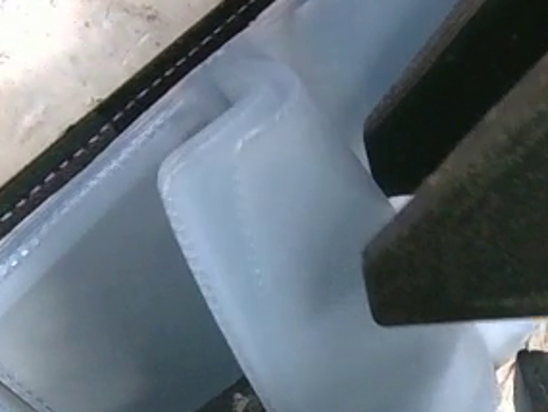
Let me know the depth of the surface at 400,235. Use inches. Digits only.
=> 4.2
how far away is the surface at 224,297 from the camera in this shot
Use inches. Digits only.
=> 5.0
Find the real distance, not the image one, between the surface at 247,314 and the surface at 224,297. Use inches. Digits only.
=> 0.2
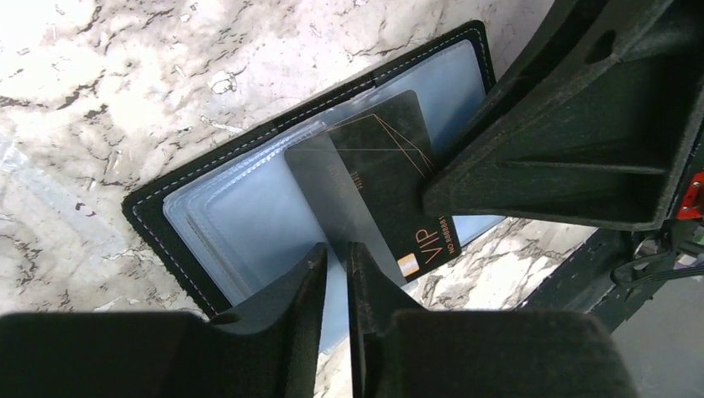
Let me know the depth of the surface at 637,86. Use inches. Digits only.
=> 4.3
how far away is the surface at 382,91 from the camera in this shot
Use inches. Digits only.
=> 5.6
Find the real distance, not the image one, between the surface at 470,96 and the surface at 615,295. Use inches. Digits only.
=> 9.6
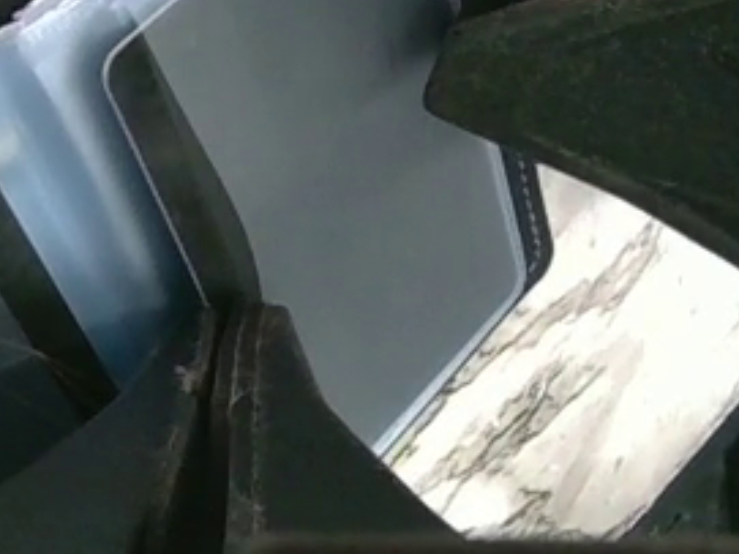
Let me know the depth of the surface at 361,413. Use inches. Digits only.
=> 7.1
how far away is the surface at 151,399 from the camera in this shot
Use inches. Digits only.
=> 4.2
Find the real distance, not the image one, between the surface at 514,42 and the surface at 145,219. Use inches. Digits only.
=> 1.9
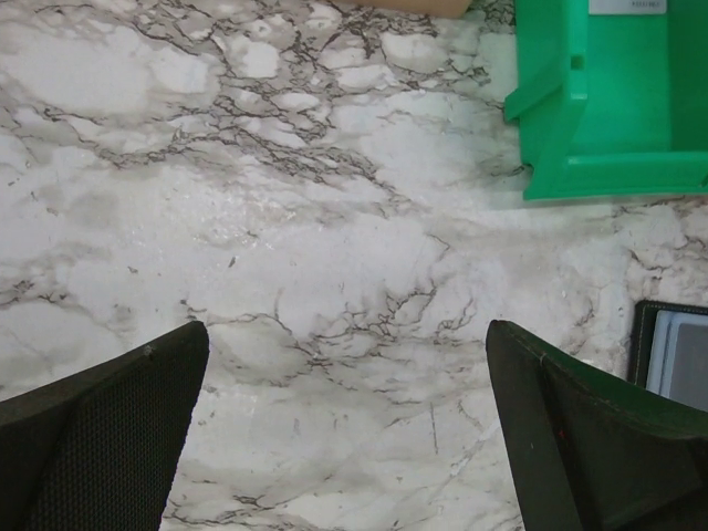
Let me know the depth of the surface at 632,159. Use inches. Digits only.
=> 9.8
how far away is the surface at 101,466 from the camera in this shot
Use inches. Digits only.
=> 3.5
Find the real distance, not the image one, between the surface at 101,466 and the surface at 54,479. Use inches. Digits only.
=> 0.5
